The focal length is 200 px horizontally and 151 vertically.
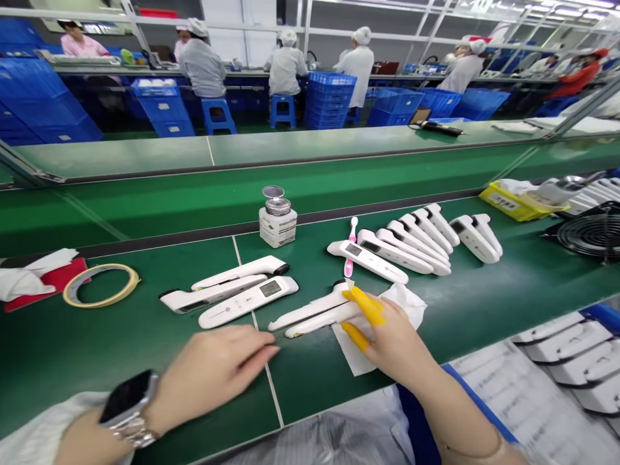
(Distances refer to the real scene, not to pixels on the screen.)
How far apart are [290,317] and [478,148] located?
1132 mm

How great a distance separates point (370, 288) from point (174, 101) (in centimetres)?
285.5

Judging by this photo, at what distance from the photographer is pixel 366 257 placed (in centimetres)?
36.7

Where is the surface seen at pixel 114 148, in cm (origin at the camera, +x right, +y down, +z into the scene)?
(-67.8, -38.8, 64.0)

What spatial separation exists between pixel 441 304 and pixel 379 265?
0.12 m

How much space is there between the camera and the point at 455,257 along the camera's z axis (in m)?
0.44

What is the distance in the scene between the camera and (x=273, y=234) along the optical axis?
0.34 m

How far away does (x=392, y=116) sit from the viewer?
3014mm

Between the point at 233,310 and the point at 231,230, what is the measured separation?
212 mm

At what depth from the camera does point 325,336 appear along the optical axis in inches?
11.17

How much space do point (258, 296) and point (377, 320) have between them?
0.16m

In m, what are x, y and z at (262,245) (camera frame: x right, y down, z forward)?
(-0.096, 0.034, 0.394)

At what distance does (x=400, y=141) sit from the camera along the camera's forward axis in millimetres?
945

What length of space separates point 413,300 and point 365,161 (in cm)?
55.6

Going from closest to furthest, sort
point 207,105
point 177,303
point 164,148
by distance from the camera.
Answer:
1. point 177,303
2. point 164,148
3. point 207,105

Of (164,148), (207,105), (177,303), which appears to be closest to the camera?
(177,303)

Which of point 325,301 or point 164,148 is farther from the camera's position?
point 164,148

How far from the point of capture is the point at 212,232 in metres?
0.41

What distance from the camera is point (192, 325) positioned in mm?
278

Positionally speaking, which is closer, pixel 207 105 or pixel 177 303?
pixel 177 303

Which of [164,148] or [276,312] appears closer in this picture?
[276,312]

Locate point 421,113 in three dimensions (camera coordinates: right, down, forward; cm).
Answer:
(155.8, -223.9, 304.8)

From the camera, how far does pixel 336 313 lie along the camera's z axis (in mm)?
281
